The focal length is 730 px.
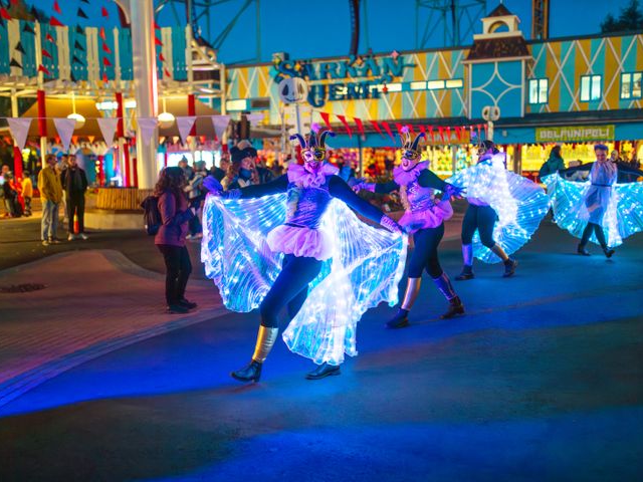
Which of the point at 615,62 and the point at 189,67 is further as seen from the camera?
the point at 615,62

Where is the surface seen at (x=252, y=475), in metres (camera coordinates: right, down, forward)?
(-0.40, 1.35, 4.22)

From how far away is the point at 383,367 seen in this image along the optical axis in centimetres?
644

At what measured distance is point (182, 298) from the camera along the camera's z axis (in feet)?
30.0

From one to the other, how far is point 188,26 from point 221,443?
65.2 ft

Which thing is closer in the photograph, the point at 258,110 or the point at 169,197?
the point at 169,197

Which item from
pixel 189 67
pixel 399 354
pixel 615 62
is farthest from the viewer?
pixel 615 62

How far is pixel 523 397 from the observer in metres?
5.52

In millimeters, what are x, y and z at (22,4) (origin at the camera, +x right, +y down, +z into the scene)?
(-17641, -13965, 42824)

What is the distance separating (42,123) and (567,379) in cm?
1872

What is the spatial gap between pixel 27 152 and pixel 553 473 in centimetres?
3208

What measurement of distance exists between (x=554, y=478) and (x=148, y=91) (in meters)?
16.2

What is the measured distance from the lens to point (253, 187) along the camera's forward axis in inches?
254

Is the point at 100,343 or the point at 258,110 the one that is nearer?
the point at 100,343

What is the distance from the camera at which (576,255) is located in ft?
44.3

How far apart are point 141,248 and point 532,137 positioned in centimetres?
2319

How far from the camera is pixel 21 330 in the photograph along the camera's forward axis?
316 inches

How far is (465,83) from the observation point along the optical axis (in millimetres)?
34983

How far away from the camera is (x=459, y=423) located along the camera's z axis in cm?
499

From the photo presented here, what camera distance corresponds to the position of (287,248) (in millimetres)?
5965

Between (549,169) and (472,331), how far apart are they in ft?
37.2

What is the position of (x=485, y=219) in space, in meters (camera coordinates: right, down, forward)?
(2.36, -0.31, 10.57)

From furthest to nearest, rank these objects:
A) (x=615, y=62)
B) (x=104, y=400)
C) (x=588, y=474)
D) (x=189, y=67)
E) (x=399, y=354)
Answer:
(x=615, y=62)
(x=189, y=67)
(x=399, y=354)
(x=104, y=400)
(x=588, y=474)
